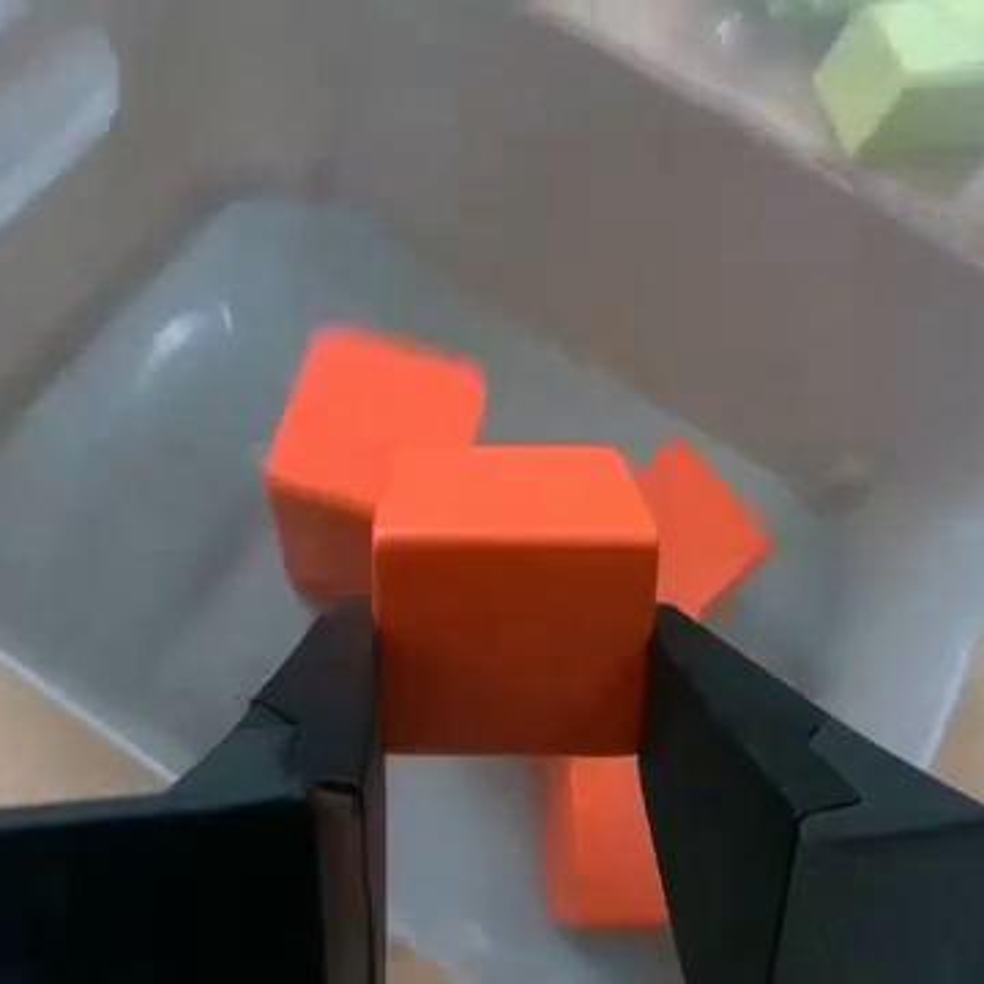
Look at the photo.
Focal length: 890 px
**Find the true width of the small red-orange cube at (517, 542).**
2.9 cm.

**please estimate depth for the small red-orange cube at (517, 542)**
9.0 cm.

